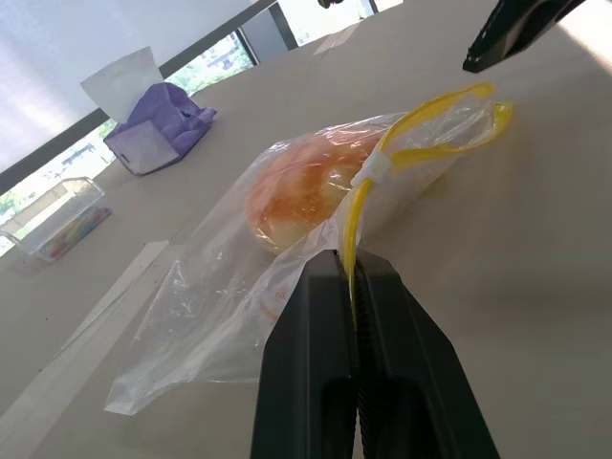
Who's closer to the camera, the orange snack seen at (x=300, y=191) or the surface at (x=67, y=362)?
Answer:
orange snack seen at (x=300, y=191)
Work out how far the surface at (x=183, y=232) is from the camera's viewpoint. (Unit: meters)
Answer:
0.294
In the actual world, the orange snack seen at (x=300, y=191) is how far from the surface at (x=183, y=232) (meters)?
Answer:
0.141
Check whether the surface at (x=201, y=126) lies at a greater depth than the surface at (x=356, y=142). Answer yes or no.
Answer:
Yes
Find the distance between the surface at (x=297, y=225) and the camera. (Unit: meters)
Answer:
0.187
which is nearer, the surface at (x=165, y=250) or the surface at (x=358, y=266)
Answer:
surface at (x=358, y=266)
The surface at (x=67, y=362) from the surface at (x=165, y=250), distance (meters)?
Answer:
0.096
